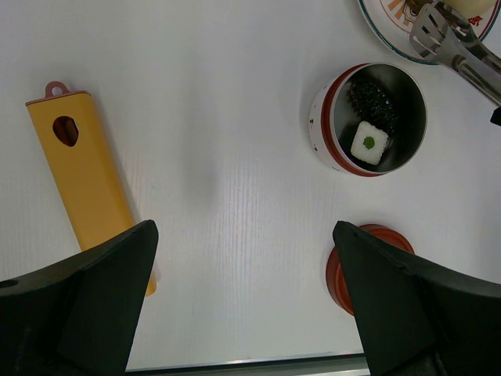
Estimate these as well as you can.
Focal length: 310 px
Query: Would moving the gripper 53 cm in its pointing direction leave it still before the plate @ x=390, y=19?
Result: nope
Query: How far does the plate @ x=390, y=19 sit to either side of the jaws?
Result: 15.9 cm right
